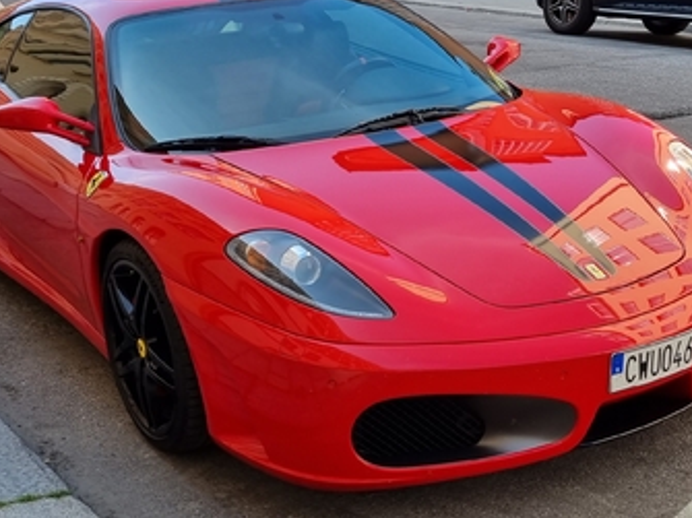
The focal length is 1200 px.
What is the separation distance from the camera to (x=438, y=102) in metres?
4.27

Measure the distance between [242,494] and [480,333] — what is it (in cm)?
94

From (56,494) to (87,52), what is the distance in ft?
5.46

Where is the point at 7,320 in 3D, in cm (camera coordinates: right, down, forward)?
(-142, 26, 505)

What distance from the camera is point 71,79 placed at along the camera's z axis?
4.41m

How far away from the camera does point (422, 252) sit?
3236 millimetres

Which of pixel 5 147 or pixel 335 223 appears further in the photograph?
pixel 5 147

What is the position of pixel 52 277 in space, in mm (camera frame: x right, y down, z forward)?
(-1074, 69, 4411)

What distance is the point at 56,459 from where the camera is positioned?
380 centimetres

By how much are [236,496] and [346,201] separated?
0.92 m

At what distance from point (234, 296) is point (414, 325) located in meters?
0.51

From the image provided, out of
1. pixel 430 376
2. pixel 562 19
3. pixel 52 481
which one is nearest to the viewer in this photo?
pixel 430 376

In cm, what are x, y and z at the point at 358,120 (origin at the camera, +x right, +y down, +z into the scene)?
(4, -46, 404)

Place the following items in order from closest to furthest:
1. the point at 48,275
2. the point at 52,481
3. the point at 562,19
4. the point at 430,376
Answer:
the point at 430,376 < the point at 52,481 < the point at 48,275 < the point at 562,19

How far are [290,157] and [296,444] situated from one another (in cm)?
99

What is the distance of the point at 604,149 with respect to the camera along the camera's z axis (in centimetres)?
394

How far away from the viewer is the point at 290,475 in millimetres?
3191

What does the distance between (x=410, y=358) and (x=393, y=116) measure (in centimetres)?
132

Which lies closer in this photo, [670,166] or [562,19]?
[670,166]

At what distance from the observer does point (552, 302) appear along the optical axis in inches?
123

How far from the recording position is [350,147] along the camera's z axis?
3800 millimetres

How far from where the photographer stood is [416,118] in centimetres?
409

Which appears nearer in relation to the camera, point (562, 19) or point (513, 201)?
point (513, 201)
